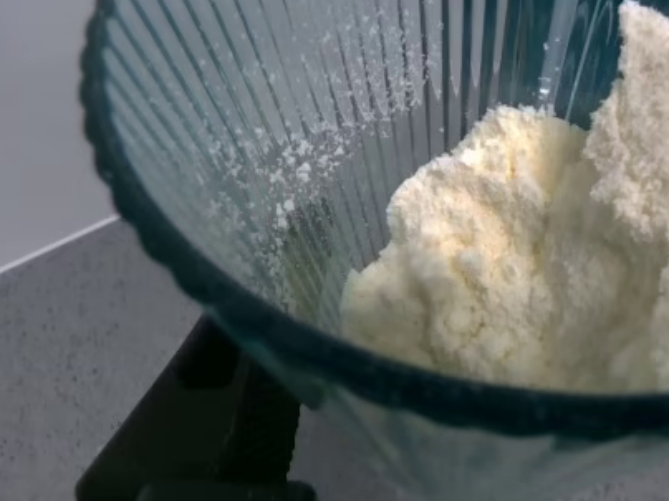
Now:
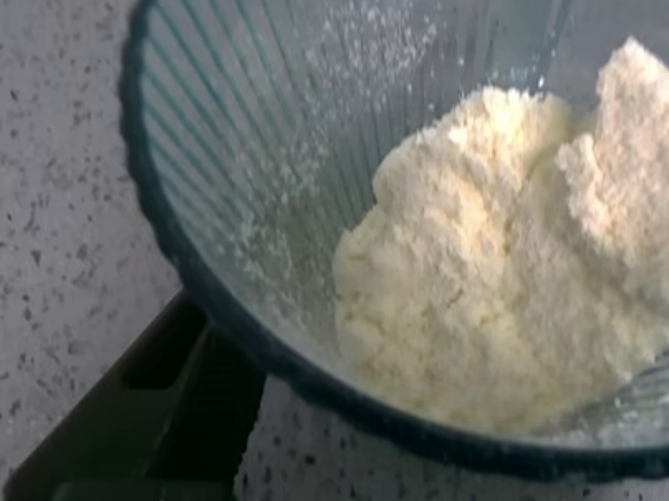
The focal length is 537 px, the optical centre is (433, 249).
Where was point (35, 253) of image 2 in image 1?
[74, 378]
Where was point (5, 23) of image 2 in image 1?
[38, 278]
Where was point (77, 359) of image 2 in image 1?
[101, 416]
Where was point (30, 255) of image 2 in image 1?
[72, 379]
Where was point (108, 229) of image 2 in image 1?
[105, 357]
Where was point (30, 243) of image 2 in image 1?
[71, 374]
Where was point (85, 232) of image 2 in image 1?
[94, 362]
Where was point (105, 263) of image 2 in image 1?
[106, 372]
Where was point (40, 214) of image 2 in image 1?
[73, 360]
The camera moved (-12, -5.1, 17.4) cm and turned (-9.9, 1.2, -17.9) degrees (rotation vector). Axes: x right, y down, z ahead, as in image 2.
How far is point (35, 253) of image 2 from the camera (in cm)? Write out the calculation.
Match in image 1: (74, 378)
Lens distortion: small
Corrected for the turn = (74, 378) rotated by (9.9, -1.2, 17.9) degrees = (53, 168)
Shift in y = 168 - 253 = -85 px
Pixels from centre = 168 - 249 = -81 px
Depth = (focal length * move down - pixels from centre * move ahead) / shift = (537 * (-5.1) - (-81) * 17.4) / (-85) = (-2738.7 - (-1409.4)) / (-85) = -1329.3 / (-85) = 15.6 cm
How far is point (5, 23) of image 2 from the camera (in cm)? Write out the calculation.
Match in image 1: (38, 278)
Lens distortion: small
Corrected for the turn = (38, 278) rotated by (9.9, -1.2, 17.9) degrees = (35, 56)
Shift in y = 56 - 23 = 33 px
Pixels from centre = 56 - 249 = -193 px
Depth = (focal length * move down - pixels from centre * move ahead) / shift = (537 * (-5.1) - (-193) * 17.4) / 33 = (-2738.7 - (-3358.2)) / 33 = 619.5 / 33 = 18.8 cm
